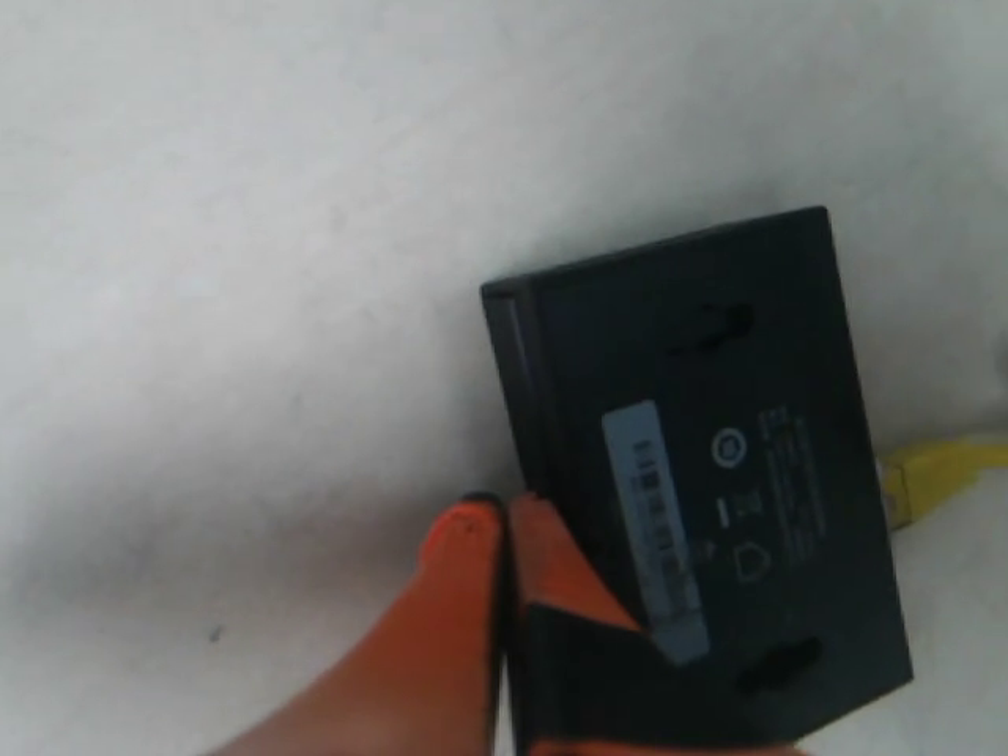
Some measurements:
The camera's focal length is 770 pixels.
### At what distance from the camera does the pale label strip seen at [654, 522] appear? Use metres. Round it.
0.11 m

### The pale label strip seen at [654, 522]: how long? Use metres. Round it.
0.04 m

